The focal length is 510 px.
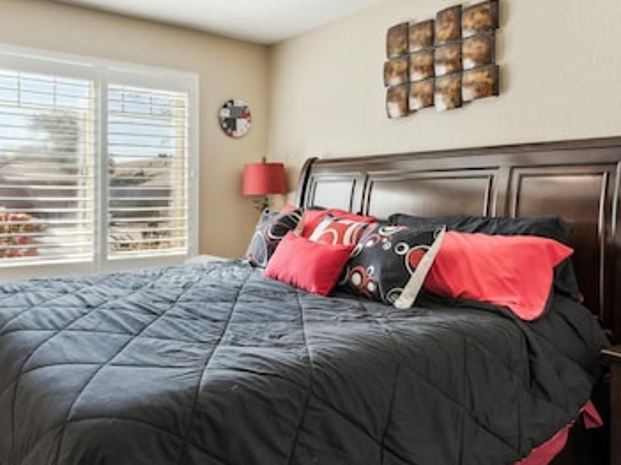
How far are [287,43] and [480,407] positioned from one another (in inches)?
140

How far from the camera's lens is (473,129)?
3.17 metres

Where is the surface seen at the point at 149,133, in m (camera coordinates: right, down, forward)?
(-1.28, -0.79, 3.88)

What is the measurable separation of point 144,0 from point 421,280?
8.83 feet

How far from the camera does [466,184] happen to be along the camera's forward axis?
307 centimetres

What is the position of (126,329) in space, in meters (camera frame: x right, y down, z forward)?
(-0.60, 0.32, 1.63)

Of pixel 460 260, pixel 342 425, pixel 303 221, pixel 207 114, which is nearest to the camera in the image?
pixel 342 425

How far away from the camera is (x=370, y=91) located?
3.72m

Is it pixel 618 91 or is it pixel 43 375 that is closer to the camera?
pixel 43 375

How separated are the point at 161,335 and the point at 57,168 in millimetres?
2371

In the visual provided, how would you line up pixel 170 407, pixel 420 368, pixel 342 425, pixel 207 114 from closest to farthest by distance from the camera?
1. pixel 170 407
2. pixel 342 425
3. pixel 420 368
4. pixel 207 114

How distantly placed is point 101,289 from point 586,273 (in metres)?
2.22

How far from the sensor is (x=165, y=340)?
155 centimetres

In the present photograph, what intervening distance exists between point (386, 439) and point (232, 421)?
0.48 m

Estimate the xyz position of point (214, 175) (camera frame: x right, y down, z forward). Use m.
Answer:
(-0.83, -0.49, 4.32)

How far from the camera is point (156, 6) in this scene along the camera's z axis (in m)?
3.49

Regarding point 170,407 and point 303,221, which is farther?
point 303,221

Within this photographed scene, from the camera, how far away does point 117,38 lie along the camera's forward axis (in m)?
3.64

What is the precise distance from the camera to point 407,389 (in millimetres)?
1551

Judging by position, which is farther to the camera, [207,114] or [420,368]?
[207,114]

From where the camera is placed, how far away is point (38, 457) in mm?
1051

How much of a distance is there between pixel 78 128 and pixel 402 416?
3.05 meters

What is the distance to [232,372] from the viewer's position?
128 centimetres
